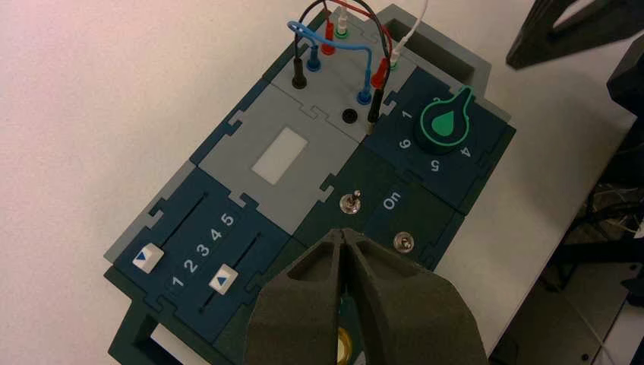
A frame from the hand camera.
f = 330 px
<question>Is it the surface at (86,116) or the surface at (276,144) that's farther from the camera? Reply in plain English.</question>
<answer>For the surface at (86,116) versus the surface at (276,144), the deeper object is the surface at (86,116).</answer>
<question>What is the depth value of the surface at (519,103)? Reply in plain English.</question>
<answer>The camera's distance to the surface at (519,103) comes out to 406 mm.</answer>
<question>Say the depth of the surface at (427,99). Reply in plain English.</question>
<answer>Measured from the camera, the surface at (427,99) is 304 mm away.</answer>
